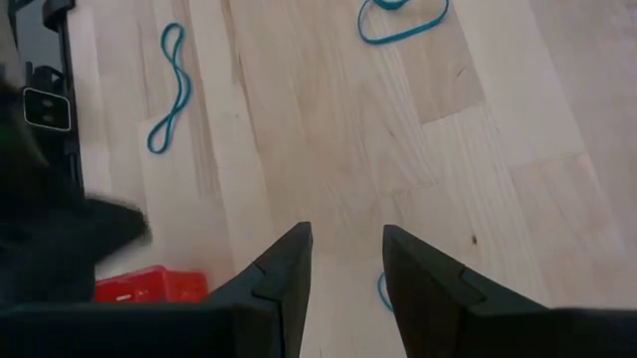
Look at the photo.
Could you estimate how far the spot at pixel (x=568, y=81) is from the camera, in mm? 215 mm
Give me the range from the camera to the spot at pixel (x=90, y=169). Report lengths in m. 0.366 m
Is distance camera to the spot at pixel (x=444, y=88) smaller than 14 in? yes
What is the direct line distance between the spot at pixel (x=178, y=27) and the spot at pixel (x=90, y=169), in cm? 19.0 cm
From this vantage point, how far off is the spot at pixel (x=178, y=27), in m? 0.339 m
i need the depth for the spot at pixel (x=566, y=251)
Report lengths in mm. 207 mm
